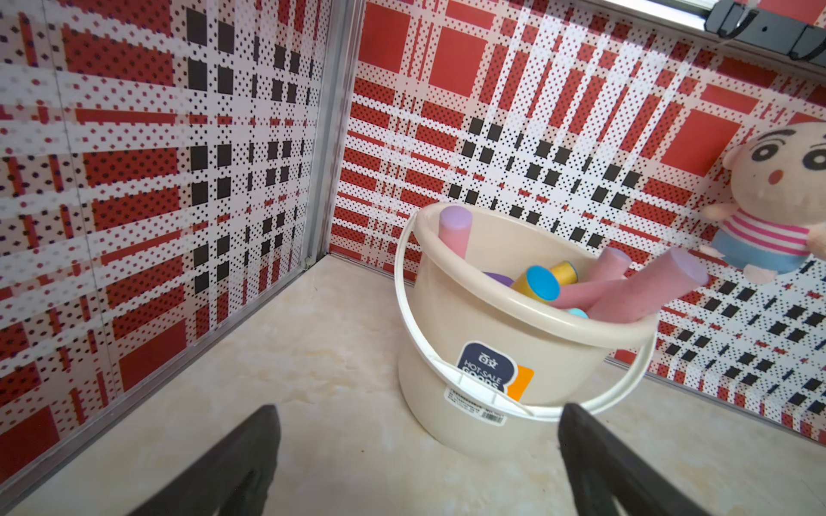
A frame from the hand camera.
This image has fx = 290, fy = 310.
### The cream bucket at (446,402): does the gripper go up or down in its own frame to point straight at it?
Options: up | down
down

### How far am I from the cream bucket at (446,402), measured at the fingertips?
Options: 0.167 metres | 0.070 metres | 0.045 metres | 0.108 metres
0.167 metres

